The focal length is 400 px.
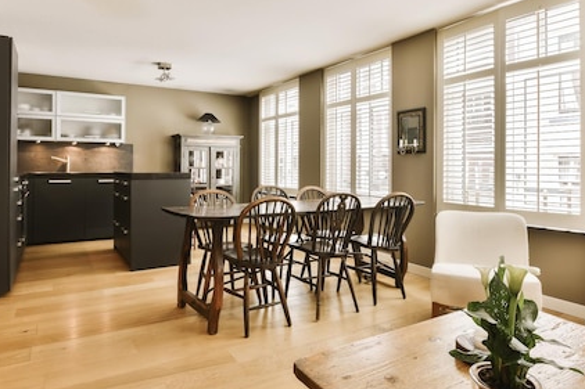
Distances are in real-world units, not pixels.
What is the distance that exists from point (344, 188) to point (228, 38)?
2.46m

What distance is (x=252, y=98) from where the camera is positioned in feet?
25.8

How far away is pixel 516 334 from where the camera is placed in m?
0.86

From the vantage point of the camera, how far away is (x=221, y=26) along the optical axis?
4.08 meters

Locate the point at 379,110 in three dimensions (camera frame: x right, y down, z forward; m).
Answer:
(1.07, -1.05, 4.87)

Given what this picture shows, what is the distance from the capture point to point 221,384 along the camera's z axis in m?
2.12

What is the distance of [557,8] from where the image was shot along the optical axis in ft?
10.5

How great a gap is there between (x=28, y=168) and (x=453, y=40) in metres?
6.23

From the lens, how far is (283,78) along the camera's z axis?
6.47m

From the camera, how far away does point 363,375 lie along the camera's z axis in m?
1.18

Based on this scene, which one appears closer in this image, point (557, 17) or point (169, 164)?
point (557, 17)

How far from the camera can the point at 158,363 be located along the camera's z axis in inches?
91.3

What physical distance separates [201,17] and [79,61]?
261 cm

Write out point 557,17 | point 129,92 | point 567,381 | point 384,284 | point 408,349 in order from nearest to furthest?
point 567,381, point 408,349, point 557,17, point 384,284, point 129,92

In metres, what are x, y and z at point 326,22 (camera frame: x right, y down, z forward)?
(0.35, -1.76, 3.98)

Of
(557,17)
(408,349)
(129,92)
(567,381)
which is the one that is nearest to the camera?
(567,381)

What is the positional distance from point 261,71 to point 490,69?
337cm

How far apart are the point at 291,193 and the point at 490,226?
12.7 feet

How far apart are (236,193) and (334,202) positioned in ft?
14.5

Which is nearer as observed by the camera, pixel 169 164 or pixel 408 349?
pixel 408 349

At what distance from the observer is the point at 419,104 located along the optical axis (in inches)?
170

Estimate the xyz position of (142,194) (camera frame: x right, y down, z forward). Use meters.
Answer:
(-1.62, -0.01, 4.22)

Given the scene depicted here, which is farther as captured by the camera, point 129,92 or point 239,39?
point 129,92
